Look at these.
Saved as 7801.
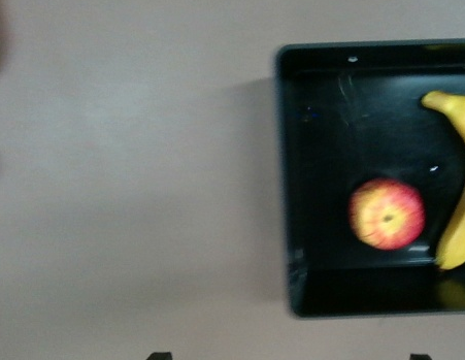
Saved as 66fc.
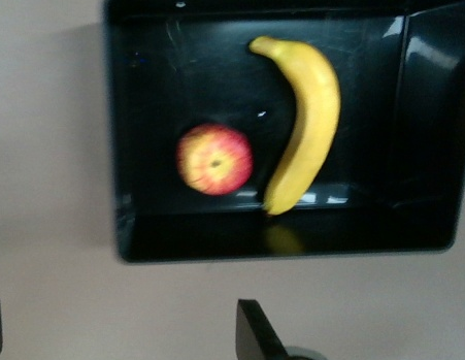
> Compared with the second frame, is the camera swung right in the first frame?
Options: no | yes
no
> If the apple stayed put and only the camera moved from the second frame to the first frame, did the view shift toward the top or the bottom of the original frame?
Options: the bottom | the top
the top
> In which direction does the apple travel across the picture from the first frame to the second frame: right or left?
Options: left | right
left
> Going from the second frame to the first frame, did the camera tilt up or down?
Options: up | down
up
